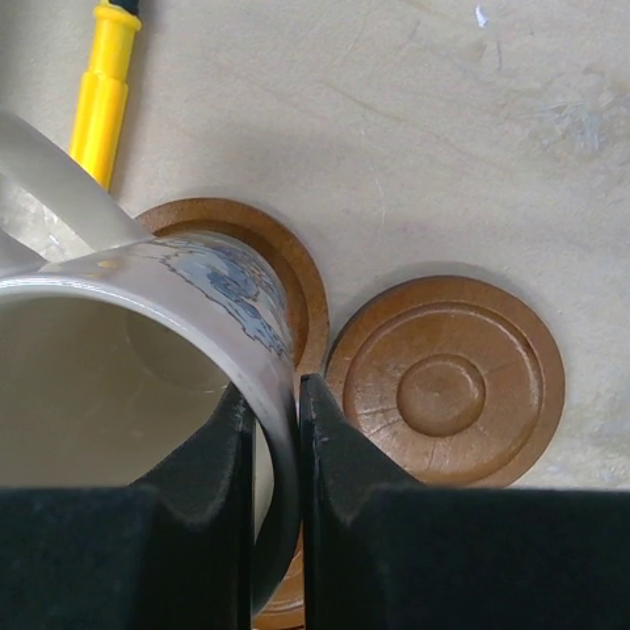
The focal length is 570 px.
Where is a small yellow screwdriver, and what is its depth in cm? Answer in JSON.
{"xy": [101, 99], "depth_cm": 23.0}
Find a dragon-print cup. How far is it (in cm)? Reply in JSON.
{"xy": [43, 383], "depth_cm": 16.1}
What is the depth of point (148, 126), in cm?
24.6
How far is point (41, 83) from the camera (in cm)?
24.3
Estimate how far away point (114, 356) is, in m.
0.195
